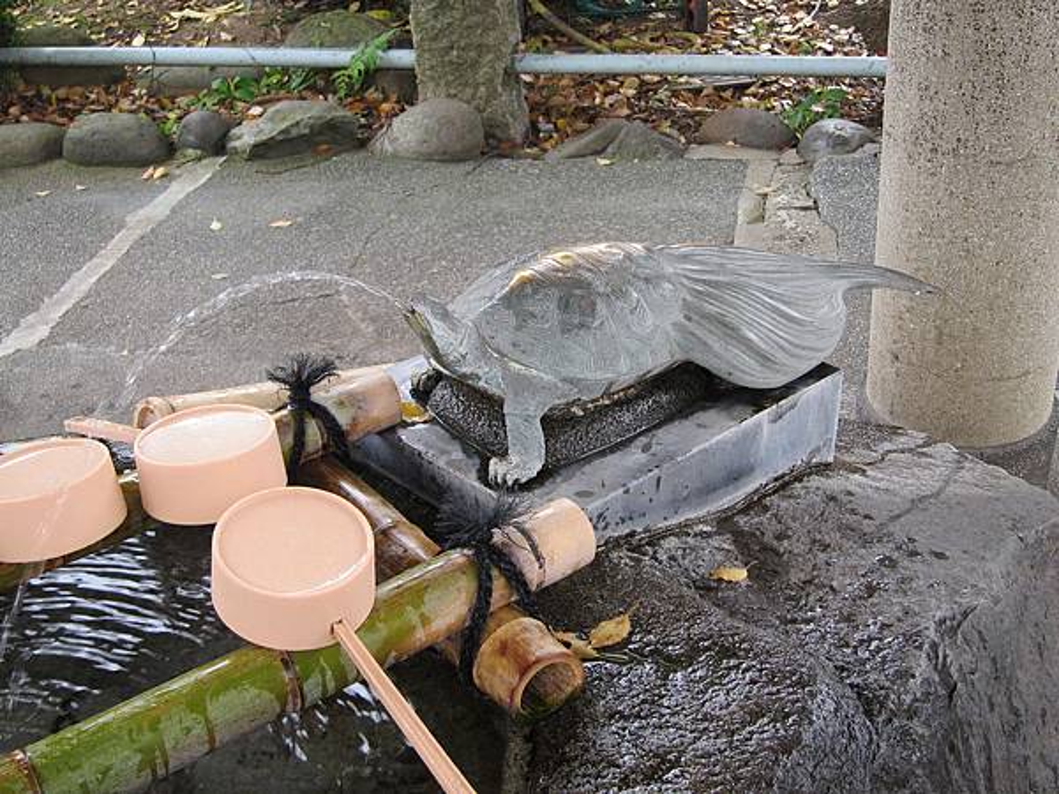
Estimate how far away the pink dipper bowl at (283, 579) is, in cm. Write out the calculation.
Opposite edges: (293, 486), (293, 651)
True size ≈ 19.1 cm
Apparent size = 651 − 486 = 165 px
Focal length ≈ 1180 px
Distance = focal length × true size / apparent size = 1180 × 19.1 / 165 = 136.6 cm
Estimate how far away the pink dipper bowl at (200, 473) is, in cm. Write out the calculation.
Opposite edges: (135, 464), (284, 464)
True size ≈ 20.3 cm
Apparent size = 284 − 135 = 149 px
Distance = focal length × true size / apparent size = 1180 × 20.3 / 149 = 160.8 cm
